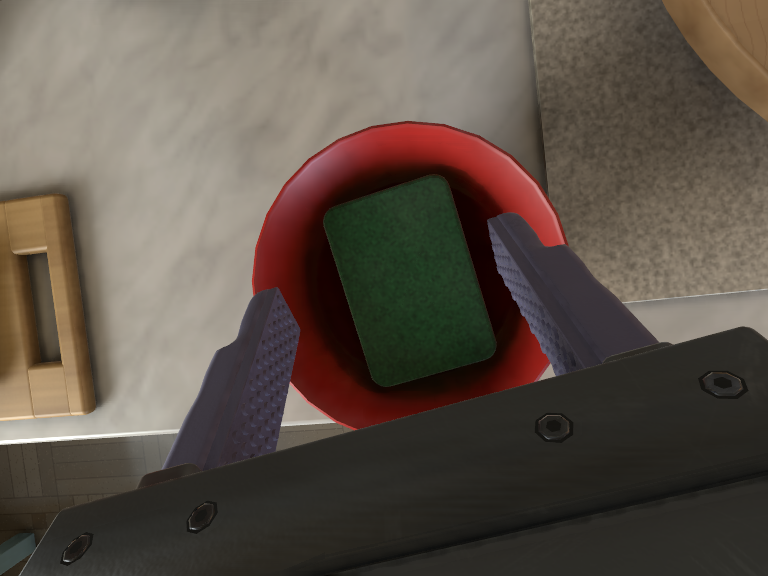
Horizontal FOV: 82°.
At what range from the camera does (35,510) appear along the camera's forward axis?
1342 millimetres

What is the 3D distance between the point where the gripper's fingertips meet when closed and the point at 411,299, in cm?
6.6

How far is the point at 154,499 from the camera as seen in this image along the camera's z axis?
0.069 meters

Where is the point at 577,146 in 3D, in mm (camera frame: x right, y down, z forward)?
(118, -87, 270)

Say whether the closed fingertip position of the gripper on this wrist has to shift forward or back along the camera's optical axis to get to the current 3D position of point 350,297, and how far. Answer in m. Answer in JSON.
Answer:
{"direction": "forward", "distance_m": 0.067}

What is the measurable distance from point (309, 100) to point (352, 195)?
0.099m

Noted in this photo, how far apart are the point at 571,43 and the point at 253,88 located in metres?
0.205

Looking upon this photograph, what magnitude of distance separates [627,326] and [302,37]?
0.290 meters

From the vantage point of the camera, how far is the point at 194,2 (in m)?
0.301

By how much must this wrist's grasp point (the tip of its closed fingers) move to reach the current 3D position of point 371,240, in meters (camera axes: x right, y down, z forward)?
(-0.007, -0.020, 0.064)

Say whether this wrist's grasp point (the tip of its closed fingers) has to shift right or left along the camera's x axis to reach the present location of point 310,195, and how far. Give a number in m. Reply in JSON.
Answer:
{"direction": "left", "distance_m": 0.037}

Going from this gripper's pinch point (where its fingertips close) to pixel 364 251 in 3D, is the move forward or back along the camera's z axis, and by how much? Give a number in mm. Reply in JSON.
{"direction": "forward", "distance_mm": 65}

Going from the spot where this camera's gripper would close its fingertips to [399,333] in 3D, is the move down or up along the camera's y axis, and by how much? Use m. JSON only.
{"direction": "down", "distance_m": 0.026}

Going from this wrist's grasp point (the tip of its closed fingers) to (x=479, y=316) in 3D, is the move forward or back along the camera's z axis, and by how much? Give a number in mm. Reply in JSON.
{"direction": "forward", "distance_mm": 62}

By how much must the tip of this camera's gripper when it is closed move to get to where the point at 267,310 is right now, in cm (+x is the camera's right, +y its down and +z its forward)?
(-3.8, 1.1, -1.4)

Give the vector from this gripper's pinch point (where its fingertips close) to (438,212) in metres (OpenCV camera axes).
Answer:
(0.025, -0.033, 0.060)

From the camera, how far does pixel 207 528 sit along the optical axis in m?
0.061

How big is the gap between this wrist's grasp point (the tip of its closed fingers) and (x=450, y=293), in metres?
0.070

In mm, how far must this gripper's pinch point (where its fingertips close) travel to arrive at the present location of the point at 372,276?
66

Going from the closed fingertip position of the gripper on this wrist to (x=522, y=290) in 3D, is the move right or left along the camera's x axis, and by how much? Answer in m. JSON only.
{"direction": "right", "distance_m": 0.034}
